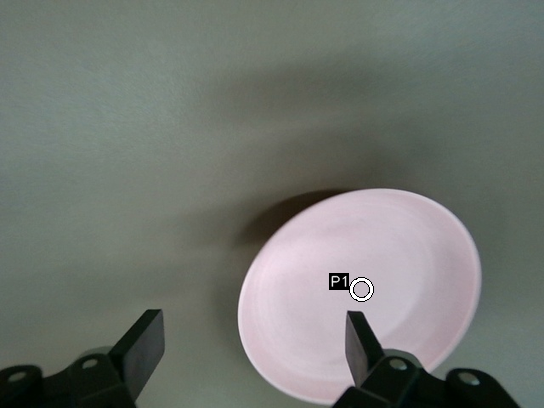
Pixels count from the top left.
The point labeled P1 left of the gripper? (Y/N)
N
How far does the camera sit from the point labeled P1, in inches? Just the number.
11.3
